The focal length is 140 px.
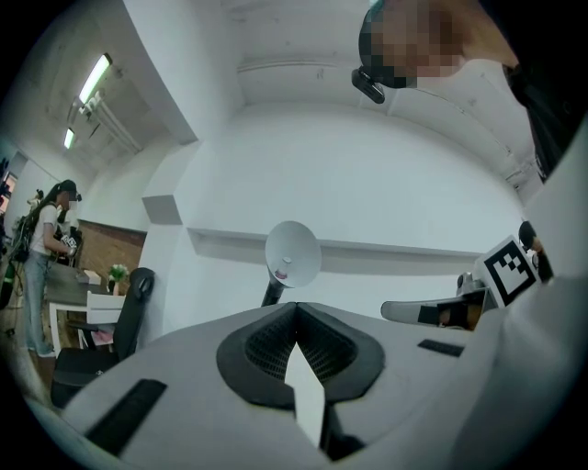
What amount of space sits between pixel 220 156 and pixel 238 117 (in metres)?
0.67

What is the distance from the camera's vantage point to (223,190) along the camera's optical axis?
828mm

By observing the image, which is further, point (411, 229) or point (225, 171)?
point (225, 171)

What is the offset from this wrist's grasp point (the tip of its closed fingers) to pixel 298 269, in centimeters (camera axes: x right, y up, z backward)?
(0.0, -3.3, -22.5)

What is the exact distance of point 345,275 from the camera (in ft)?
2.53

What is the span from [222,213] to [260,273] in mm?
424

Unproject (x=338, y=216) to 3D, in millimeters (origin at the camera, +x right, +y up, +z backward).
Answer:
(235, 99, -726)

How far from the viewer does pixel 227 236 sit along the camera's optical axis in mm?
840

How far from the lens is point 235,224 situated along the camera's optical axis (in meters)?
0.74

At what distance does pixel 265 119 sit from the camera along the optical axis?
1.10m

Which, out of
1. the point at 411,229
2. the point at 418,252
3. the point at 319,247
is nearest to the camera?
the point at 319,247

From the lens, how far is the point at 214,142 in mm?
972

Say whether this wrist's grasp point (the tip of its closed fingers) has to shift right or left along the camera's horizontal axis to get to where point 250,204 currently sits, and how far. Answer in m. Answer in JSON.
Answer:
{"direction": "left", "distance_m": 0.269}

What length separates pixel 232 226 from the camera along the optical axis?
0.74 meters

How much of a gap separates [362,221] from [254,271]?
0.68 meters

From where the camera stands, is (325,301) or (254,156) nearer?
(325,301)

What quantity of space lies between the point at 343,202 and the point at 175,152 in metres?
1.28

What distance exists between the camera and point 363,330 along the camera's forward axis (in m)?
0.06

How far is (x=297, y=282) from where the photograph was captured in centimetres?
32.1

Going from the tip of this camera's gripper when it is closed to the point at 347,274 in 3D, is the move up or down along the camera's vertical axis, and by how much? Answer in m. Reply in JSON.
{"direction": "down", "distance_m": 0.187}

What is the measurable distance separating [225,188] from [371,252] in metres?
1.03

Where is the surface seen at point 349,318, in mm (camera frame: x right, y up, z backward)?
(35, -53, -77)

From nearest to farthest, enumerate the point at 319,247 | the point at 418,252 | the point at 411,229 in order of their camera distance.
the point at 319,247 < the point at 411,229 < the point at 418,252

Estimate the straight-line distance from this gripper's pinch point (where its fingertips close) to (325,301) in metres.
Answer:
0.72

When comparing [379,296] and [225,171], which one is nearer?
[379,296]

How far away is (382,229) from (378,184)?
1.039 ft

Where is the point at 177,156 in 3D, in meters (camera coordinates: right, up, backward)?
(-0.864, 0.577, -0.761)
